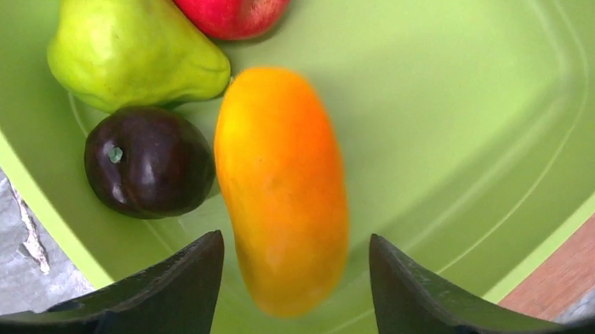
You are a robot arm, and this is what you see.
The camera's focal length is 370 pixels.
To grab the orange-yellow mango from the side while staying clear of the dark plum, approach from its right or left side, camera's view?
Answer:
right
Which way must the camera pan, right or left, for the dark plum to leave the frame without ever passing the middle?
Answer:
right
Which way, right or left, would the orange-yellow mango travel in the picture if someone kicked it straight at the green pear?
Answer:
left
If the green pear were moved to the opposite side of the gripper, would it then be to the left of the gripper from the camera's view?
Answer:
no
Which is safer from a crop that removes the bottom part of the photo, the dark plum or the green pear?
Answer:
the green pear
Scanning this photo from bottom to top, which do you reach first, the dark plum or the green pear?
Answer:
the dark plum
